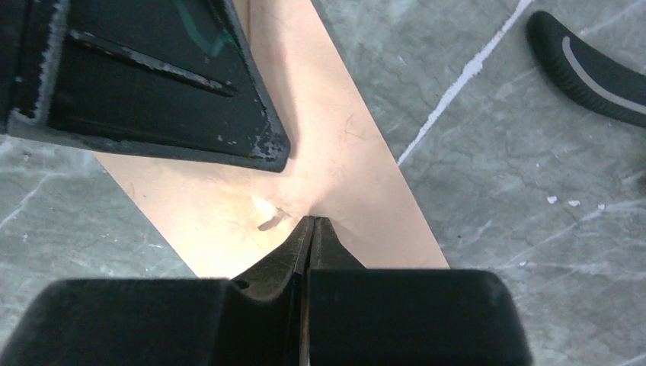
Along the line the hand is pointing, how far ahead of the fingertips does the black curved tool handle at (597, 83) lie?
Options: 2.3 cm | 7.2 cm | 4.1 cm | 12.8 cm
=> 2.3 cm
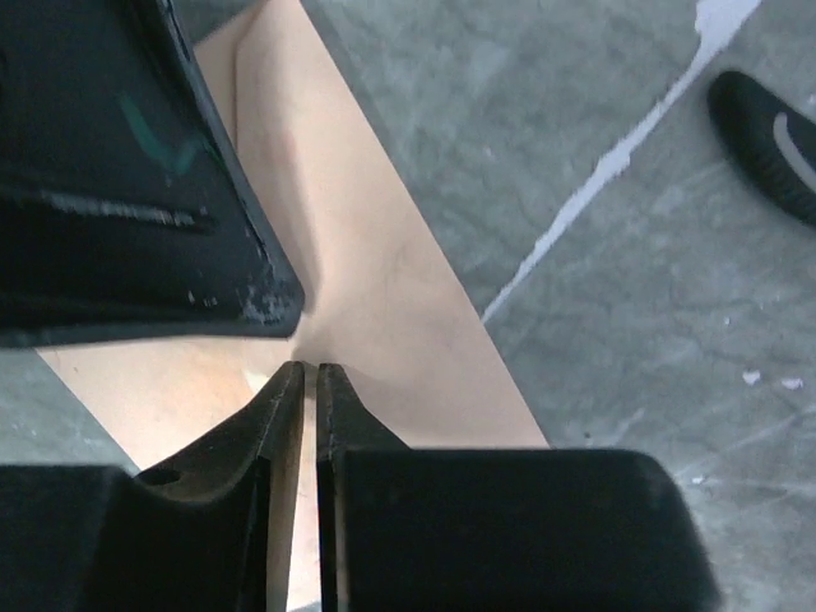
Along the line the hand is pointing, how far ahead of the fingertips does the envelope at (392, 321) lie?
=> 0.8 cm
